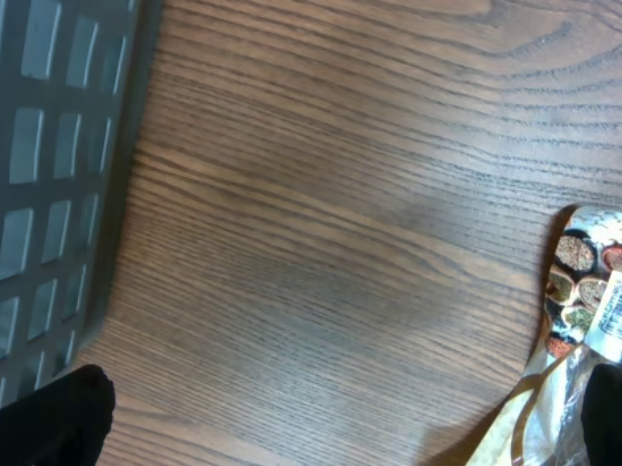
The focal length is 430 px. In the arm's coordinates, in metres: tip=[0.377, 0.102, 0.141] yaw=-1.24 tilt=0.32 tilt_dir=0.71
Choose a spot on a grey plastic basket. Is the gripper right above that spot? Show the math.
Grey plastic basket: pixel (21, 60)
Going straight down, the gripper lands at: (370, 259)
Gap right in the picture ≈ -0.105 m
Gap up in the picture ≈ 0.082 m
Picture right, in the arm's axes = (cos(yaw), sin(yaw)) = (cos(-1.24), sin(-1.24)) = (0.325, -0.946)
Picture up, in the arm's axes = (-sin(yaw), cos(yaw)) = (0.946, 0.325)
Move = gap right × picture right + gap up × picture up = -0.105 × (0.325, -0.946) + 0.082 × (0.946, 0.325) = (0.043, 0.126) m
New position = tip + move = (0.377, 0.102) + (0.043, 0.126) = (0.420, 0.228) m
Length of the move = √(0.043² + 0.126²) = 0.133 m
Lined up (within 0.02 m)? 0.133 ≥ 0.02, so no
